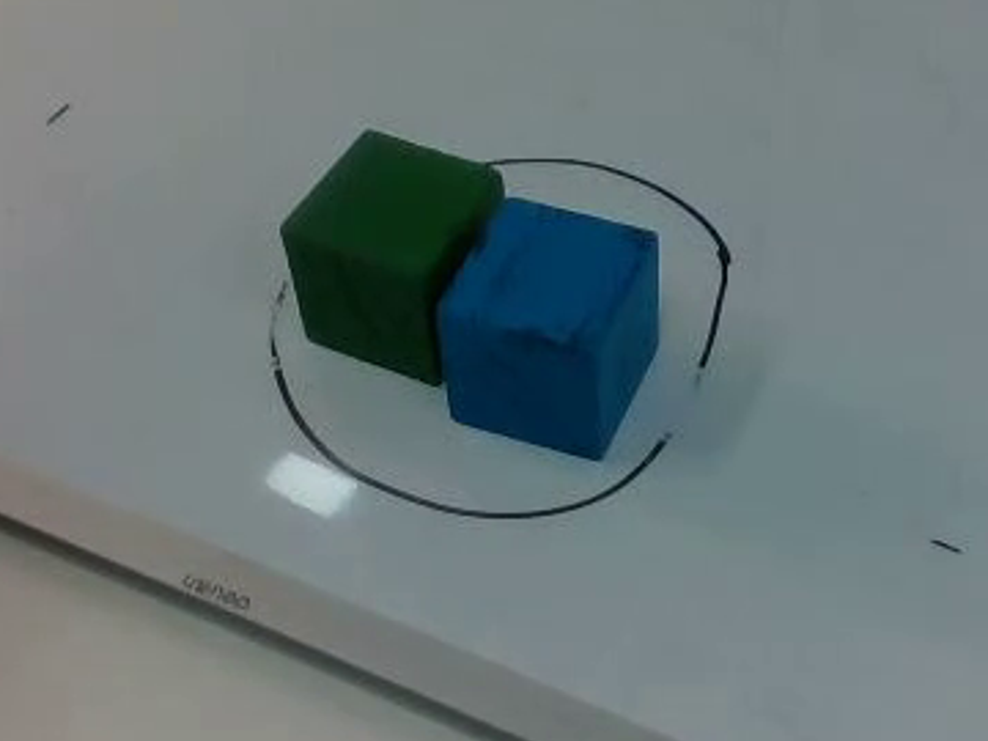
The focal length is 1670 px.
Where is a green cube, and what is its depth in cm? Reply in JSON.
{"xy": [382, 253], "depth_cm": 47.7}
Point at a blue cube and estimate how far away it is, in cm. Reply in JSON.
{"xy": [550, 325], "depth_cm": 45.3}
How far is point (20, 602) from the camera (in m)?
0.468
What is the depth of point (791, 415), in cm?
49.5
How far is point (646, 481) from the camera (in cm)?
48.2
